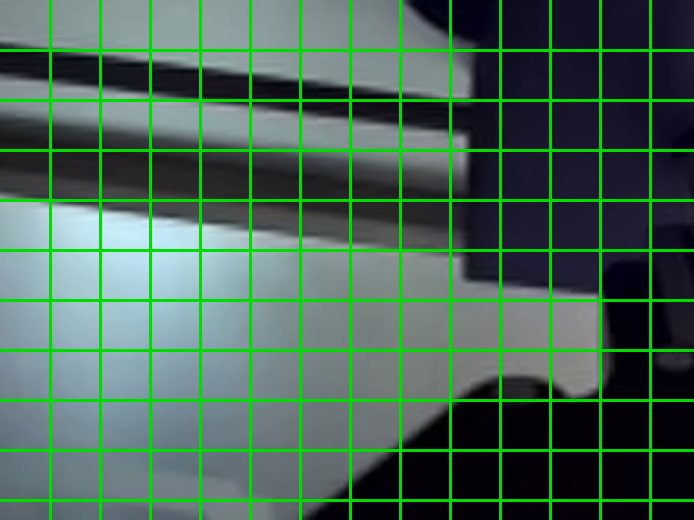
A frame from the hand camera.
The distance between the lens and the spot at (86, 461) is 37.2 centimeters.
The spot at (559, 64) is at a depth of 19.2 centimeters.
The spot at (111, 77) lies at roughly 29.1 centimeters from the camera.
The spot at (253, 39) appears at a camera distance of 27.6 centimeters.
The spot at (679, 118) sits 19.6 centimeters from the camera.
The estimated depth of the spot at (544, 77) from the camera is 19.3 centimeters.
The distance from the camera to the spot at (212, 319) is 32.3 centimeters.
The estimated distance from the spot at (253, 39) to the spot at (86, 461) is 16.1 centimeters.
